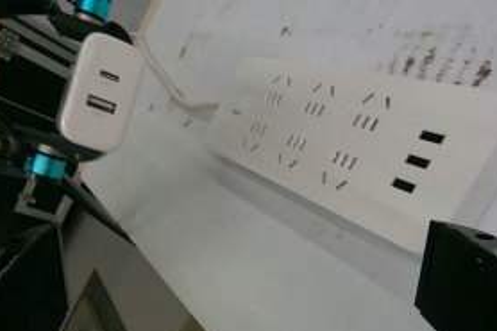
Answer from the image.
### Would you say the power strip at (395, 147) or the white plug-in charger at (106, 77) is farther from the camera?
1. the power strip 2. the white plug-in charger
1

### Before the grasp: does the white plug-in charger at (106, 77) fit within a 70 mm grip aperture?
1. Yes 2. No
1

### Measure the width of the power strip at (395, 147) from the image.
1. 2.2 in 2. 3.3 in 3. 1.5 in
2

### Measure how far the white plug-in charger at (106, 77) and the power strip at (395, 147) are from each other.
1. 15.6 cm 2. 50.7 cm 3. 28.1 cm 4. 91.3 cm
1

